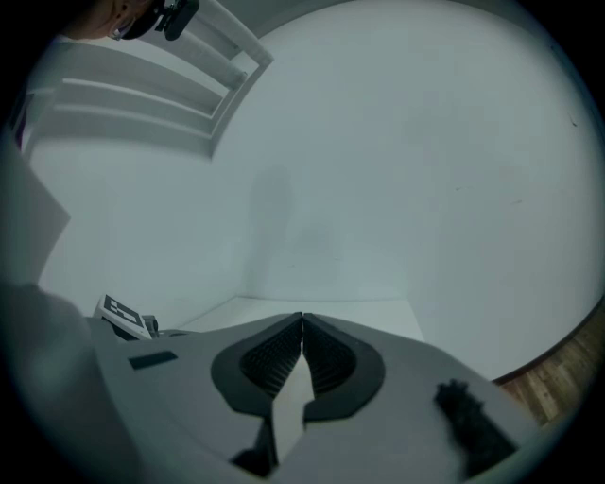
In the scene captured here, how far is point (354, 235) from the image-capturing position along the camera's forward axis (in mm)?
443

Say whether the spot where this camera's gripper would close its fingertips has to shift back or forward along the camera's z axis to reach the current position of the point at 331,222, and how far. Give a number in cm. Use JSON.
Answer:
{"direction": "forward", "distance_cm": 36.2}

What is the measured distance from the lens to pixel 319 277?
20.23 inches

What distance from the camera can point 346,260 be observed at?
1.524 ft

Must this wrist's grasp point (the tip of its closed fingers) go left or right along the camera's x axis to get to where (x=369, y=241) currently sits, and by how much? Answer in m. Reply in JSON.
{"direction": "right", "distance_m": 0.212}

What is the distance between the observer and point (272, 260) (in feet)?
1.951

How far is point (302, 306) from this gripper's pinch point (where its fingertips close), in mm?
452

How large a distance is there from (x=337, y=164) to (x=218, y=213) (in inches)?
25.68

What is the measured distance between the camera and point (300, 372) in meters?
0.240

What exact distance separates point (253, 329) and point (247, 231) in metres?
0.616

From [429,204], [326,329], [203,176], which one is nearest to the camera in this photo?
[326,329]

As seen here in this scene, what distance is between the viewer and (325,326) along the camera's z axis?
82 mm

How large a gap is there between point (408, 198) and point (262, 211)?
0.535m

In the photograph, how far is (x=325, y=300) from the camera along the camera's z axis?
516 millimetres

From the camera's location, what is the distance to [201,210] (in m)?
0.649

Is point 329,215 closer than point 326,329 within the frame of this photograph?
No

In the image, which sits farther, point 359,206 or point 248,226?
point 248,226

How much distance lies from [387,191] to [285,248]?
40.7 cm

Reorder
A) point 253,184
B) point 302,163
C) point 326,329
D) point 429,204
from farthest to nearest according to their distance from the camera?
point 253,184, point 302,163, point 429,204, point 326,329

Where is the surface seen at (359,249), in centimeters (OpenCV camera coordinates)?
(18.0, 2.5, 44.2)

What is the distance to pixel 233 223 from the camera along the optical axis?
2.210ft

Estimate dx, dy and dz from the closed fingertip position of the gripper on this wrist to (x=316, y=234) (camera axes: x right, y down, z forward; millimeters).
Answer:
(51, -76, 391)

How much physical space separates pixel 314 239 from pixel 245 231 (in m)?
0.344

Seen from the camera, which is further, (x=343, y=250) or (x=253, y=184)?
(x=253, y=184)

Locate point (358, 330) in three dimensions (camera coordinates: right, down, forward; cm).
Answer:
(3.3, 5.4, 7.5)

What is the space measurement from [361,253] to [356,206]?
5.97 inches

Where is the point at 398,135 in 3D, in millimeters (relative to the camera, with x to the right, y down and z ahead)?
(293, -328, 333)
